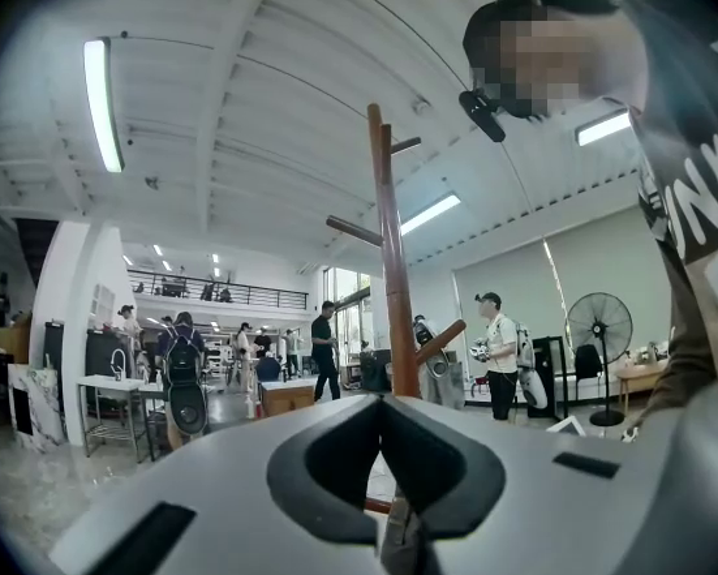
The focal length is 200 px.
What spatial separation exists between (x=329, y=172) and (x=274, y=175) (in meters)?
0.570

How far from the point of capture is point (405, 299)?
0.830ft

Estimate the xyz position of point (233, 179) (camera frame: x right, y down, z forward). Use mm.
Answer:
(-1344, -1163, 1812)

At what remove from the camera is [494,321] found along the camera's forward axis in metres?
1.558

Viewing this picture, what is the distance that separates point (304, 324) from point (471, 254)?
4005mm

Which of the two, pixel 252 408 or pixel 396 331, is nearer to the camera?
pixel 396 331

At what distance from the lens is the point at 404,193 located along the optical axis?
7.209ft

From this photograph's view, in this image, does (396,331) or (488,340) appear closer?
(396,331)

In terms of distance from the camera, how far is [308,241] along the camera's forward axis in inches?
124.22

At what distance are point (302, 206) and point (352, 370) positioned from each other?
3.637 m

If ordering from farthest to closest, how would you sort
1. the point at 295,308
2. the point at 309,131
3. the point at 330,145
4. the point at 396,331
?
the point at 295,308 → the point at 330,145 → the point at 309,131 → the point at 396,331

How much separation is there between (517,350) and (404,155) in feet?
6.876

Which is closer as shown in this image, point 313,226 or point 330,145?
point 330,145

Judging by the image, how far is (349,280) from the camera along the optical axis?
15.869ft

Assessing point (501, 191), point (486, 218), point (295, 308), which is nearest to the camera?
point (501, 191)

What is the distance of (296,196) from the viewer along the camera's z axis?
7.175 ft

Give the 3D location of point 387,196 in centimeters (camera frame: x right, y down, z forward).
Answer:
(4.4, -14.8, 30.2)

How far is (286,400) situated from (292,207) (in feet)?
7.604

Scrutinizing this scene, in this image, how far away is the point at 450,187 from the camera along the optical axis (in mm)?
2062

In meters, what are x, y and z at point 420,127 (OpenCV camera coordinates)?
(0.494, -1.392, 1.395)

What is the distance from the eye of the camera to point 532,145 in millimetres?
1321

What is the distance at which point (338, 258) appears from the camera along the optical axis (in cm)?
344.5

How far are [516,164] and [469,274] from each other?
2.112 metres
